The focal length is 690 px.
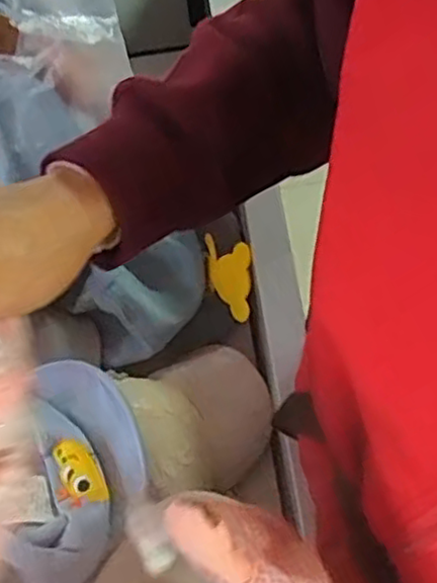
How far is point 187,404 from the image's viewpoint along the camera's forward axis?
1.890 ft

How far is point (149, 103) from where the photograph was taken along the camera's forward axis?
0.334 metres

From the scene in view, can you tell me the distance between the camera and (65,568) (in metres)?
0.467

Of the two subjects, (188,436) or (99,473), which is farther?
(188,436)

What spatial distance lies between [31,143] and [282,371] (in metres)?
0.278

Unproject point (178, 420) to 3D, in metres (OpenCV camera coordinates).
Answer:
(-0.032, 0.105, 0.559)

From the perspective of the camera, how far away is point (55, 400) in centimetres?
53.3

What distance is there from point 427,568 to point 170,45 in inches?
27.98

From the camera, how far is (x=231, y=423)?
0.596m

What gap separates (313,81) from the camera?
0.368m

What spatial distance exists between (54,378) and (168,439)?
0.336 ft

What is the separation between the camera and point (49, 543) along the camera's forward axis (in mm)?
474

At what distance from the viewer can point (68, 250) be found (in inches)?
11.83

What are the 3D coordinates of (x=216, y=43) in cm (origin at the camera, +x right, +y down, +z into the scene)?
(-0.1, -12.4, 35.4)

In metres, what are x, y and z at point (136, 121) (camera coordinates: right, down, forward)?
(-0.039, -0.079, 0.330)

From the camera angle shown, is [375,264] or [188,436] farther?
[188,436]

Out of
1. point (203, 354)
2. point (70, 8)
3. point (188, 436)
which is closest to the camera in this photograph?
point (70, 8)

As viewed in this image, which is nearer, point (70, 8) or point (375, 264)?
point (375, 264)

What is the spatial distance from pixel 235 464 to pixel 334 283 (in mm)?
361

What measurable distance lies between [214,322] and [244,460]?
12.8 cm

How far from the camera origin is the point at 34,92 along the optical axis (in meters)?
0.443

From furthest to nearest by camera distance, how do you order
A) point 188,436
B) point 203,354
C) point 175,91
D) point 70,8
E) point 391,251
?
point 203,354, point 188,436, point 70,8, point 175,91, point 391,251

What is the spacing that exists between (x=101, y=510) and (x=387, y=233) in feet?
1.119
